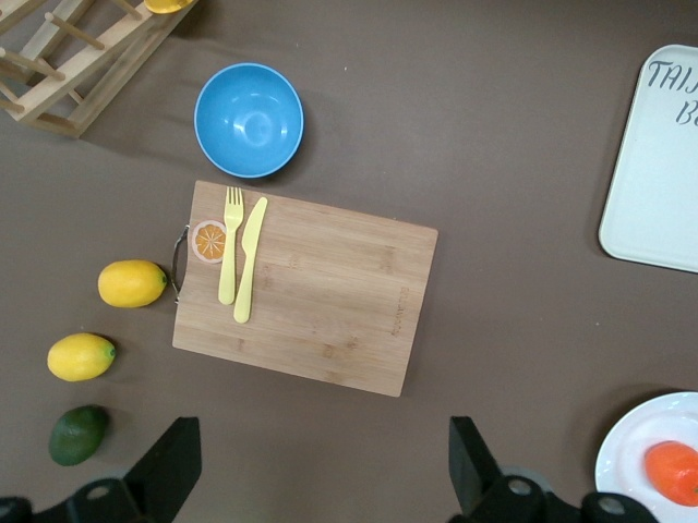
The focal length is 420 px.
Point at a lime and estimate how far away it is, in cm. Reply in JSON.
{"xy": [79, 430], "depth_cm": 57.6}
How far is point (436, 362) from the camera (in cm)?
58.8
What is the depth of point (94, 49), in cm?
48.7
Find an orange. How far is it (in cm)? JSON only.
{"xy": [209, 233], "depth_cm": 56.9}
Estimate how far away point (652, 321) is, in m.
0.564
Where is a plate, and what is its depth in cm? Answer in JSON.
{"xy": [665, 418], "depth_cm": 57.0}
